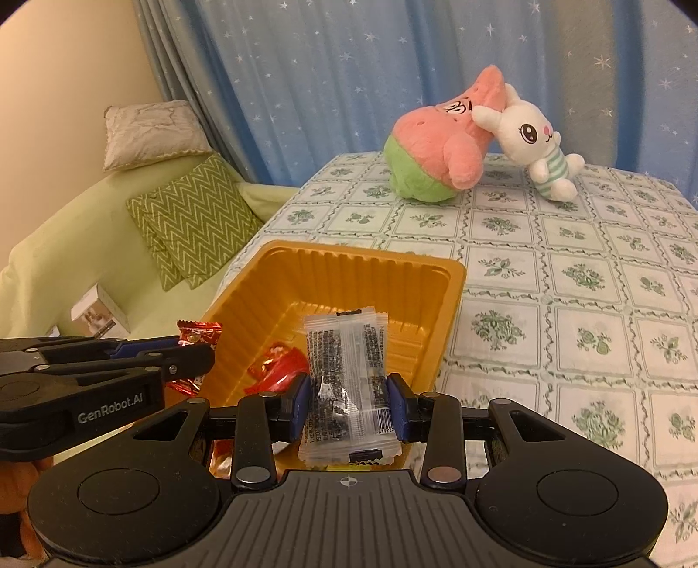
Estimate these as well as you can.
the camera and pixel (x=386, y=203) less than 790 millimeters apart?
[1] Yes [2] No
1
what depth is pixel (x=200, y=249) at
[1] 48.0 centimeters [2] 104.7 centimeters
2
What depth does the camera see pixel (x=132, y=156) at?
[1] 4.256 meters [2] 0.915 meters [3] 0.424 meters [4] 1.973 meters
2
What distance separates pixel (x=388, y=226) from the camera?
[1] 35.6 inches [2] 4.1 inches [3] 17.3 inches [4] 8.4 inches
3
